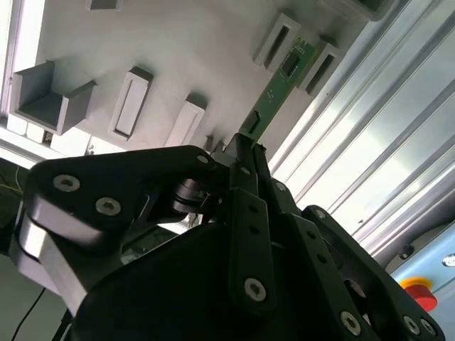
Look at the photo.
Q1. To grasp the green module, what opening width is needed?
A1. 1.3 centimetres

Q2. Find the depth of the green module.
A2. 14.7 centimetres

Q3. Quick question, how long is the green module?
A3. 5.7 centimetres

